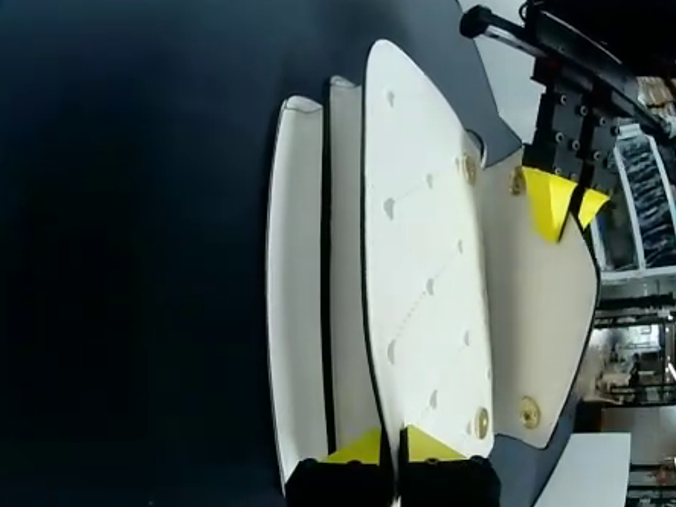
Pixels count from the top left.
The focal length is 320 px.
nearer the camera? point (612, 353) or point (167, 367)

Point (167, 367).

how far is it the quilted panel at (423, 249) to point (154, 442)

5.0 inches.

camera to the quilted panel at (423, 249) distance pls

4.8 inches.

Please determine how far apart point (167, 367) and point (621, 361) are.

163.7 inches.

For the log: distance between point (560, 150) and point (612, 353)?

158.5 inches.

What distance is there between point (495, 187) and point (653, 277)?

94.5 inches.

